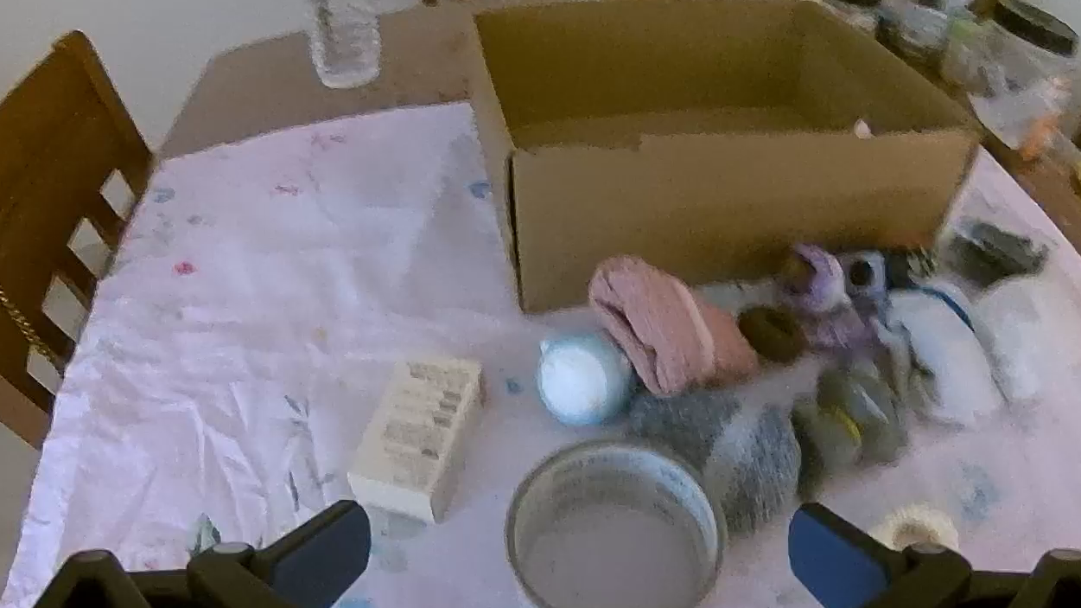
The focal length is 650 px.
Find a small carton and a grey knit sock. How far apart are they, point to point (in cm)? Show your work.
Small carton: at (407, 462), depth ≈ 27.0 cm
Grey knit sock: at (743, 446), depth ≈ 25.7 cm
Gap across the image ≈ 14.2 cm
Depth gap = 27.0 - 25.7 = 1.3 cm
Straight-line distance = √(gap across the image² + depth gap²) = √(14.2² + 1.3²) = 14.3 cm
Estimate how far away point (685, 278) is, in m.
0.366
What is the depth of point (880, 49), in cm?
39.7
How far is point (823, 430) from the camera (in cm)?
26.8
